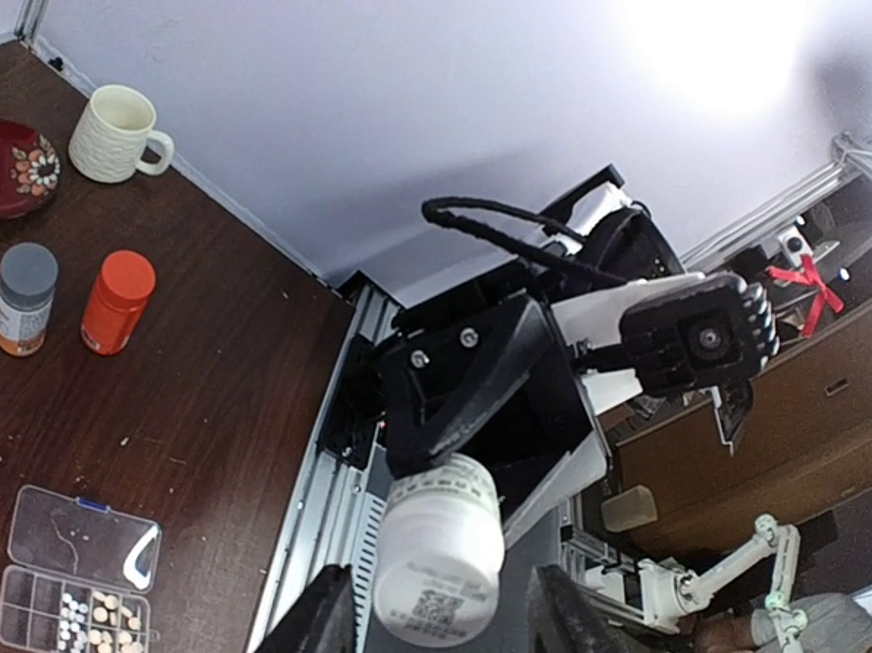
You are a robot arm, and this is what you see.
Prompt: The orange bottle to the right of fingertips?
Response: no

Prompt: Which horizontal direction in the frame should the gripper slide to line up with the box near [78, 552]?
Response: left

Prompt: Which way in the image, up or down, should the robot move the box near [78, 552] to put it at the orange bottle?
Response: up

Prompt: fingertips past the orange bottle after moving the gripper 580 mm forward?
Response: yes

